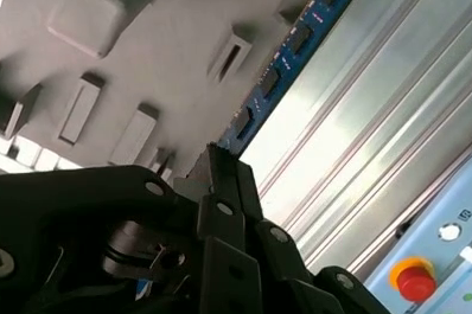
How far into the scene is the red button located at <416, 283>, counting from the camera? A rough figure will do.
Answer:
38 cm.
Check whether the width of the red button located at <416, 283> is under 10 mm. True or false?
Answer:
false
